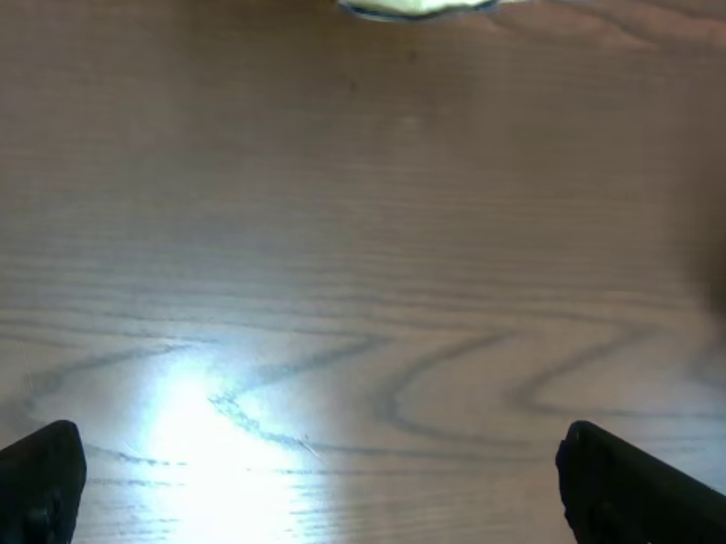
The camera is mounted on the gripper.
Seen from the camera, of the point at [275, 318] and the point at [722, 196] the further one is the point at [722, 196].
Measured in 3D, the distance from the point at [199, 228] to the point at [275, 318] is 6.6 centimetres.
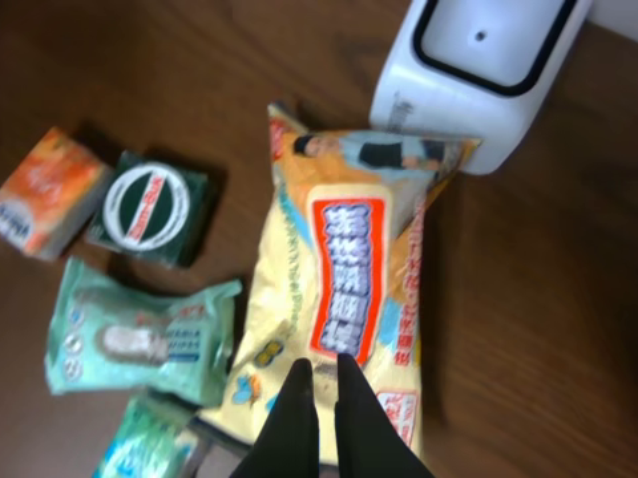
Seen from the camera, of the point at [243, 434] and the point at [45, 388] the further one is the point at [45, 388].
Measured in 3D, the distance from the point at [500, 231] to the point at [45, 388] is 31.6 centimetres.
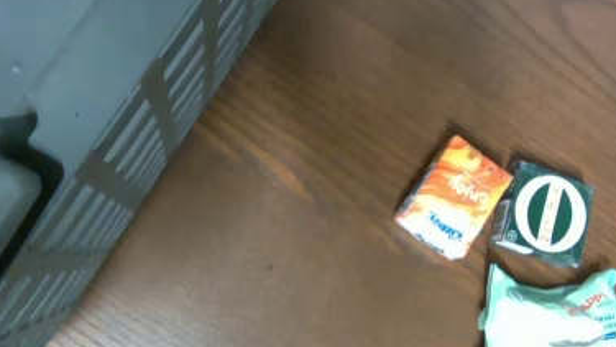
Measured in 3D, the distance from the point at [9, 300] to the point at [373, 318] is 25.3 centimetres.
